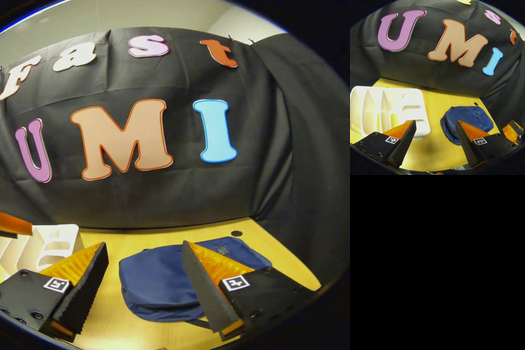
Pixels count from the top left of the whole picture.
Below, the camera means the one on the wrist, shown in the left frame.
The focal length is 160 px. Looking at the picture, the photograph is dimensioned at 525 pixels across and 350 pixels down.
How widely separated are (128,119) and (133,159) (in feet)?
0.56

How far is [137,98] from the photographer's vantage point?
51.6 centimetres

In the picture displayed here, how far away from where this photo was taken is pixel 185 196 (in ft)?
2.15

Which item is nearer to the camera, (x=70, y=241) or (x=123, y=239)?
(x=70, y=241)

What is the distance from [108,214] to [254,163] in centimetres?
72.7

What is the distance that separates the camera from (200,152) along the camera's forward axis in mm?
630

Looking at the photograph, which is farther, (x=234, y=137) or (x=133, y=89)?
(x=234, y=137)

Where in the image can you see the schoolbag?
(157, 279)

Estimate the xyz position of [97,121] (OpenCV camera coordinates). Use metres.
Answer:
(-0.275, -0.229, 0.488)

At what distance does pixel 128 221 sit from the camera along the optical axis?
0.64 meters

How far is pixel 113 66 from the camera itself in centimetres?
46.2

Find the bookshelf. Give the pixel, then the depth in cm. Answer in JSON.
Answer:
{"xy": [48, 245], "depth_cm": 28.0}

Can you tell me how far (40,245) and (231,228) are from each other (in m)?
0.80

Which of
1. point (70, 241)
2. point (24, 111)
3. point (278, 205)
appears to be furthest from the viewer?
point (278, 205)

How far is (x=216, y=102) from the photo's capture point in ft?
1.94

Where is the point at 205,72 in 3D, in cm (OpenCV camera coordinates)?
(16.5, -52.7, 55.9)

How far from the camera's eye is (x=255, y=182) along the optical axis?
716 mm

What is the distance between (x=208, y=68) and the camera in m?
0.56

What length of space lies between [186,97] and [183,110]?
0.219 feet
